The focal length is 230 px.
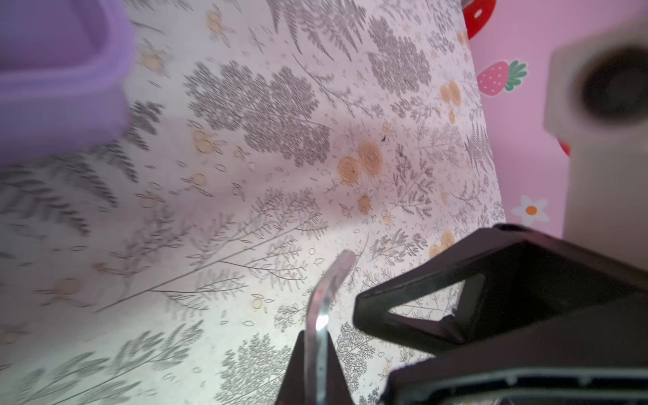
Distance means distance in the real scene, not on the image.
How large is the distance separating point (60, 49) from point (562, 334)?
0.841 feet

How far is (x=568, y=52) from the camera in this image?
80 mm

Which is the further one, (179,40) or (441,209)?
(441,209)

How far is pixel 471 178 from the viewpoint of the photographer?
411 millimetres

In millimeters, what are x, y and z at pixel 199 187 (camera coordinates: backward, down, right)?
(-164, -17, -83)

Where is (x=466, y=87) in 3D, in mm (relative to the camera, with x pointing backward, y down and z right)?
(-448, -232, 301)

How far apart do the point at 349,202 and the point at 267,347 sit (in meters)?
0.146

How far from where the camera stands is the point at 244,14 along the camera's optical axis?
0.201 metres

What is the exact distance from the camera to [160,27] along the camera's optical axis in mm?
163

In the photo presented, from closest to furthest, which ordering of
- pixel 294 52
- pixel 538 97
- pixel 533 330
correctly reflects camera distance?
pixel 533 330
pixel 294 52
pixel 538 97

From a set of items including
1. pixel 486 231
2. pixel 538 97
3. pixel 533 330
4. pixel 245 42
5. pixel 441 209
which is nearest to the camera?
pixel 533 330

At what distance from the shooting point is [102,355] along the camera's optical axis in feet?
0.415

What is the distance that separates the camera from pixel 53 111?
0.330ft

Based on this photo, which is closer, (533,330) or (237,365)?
(533,330)

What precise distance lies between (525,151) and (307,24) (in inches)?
20.72

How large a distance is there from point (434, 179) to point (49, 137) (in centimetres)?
38.8

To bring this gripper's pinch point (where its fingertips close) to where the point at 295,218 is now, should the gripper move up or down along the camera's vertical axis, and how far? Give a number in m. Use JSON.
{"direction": "up", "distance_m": 0.045}

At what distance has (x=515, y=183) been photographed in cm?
50.6

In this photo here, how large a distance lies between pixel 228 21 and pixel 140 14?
63 millimetres

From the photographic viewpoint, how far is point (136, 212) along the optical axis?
0.469 ft

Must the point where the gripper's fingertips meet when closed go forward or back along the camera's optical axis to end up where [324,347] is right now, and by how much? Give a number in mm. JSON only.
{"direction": "back", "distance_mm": 19}

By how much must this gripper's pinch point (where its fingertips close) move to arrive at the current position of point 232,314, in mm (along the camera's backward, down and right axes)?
(-72, 19, -59)

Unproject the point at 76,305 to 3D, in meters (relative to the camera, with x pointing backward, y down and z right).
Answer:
(-0.124, 0.047, -0.130)

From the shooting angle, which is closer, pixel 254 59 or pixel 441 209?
pixel 254 59

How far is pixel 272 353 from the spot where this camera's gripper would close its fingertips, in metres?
0.104

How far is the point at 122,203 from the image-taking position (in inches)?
5.49
